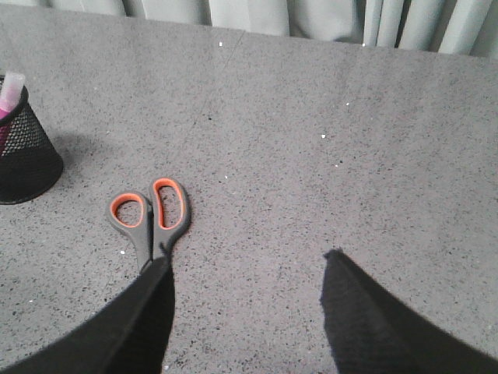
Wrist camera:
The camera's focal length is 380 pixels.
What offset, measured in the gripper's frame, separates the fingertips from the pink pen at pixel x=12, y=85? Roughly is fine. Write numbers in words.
Nine inches to the left / one inch up / eleven inches forward

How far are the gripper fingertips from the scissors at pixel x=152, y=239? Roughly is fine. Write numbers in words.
Ten inches

